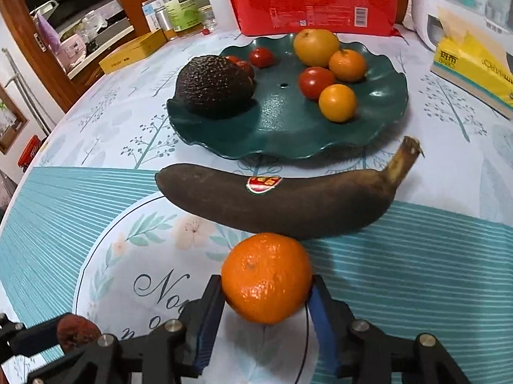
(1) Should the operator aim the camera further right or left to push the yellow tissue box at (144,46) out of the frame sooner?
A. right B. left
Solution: A
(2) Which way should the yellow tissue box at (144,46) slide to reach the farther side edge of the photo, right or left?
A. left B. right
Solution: B
